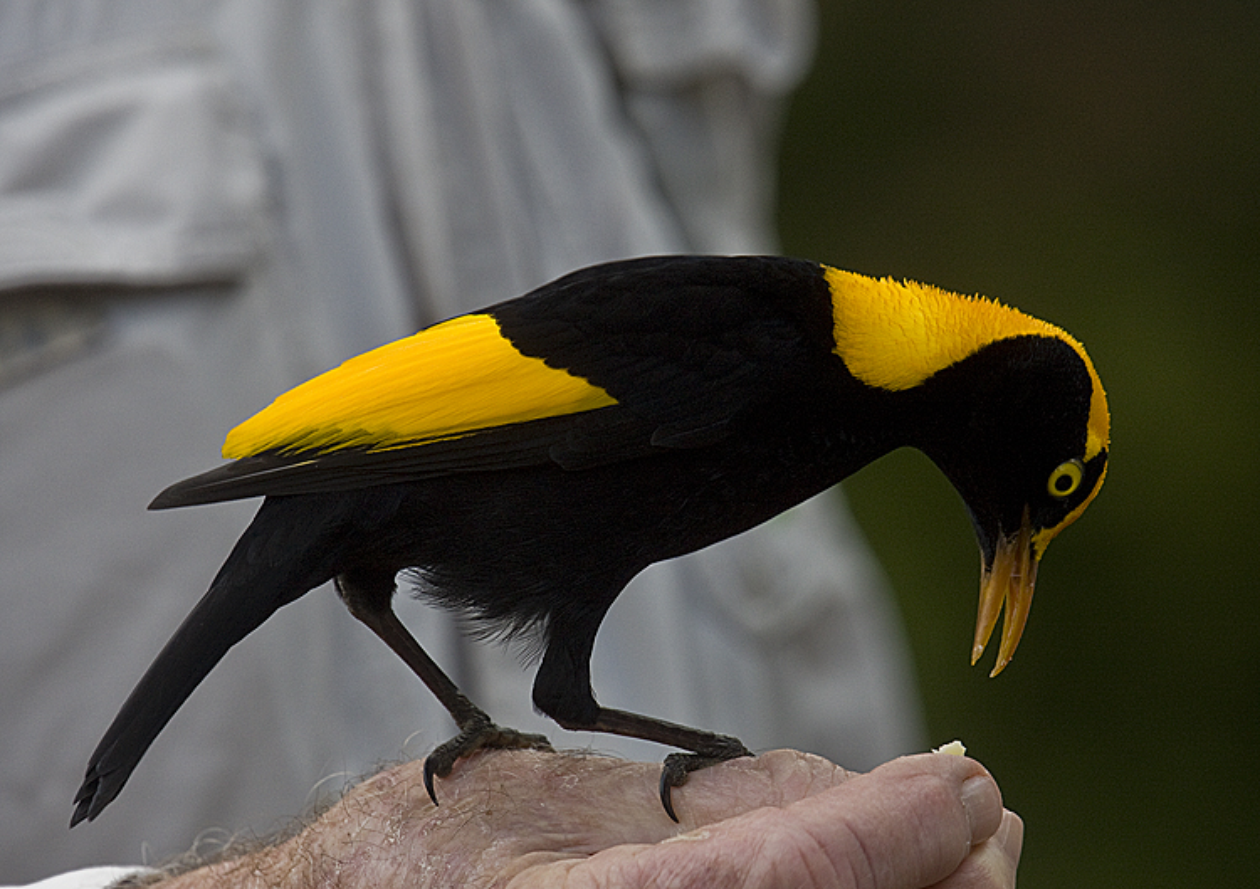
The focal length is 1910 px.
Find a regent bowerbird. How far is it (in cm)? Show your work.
Pixel: (625, 466)
Endpoints: (105, 735), (1087, 357)
Size in the image = √((1087 − 105)² + (735 − 357)²) = 1052 px
Real size ≈ 17.6 cm
Depth = focal length × real size / size in the image = 1910 × 17.6 / 1052 = 32.0 cm
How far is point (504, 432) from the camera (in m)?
0.315
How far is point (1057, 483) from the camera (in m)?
0.324
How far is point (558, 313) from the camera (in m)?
0.323
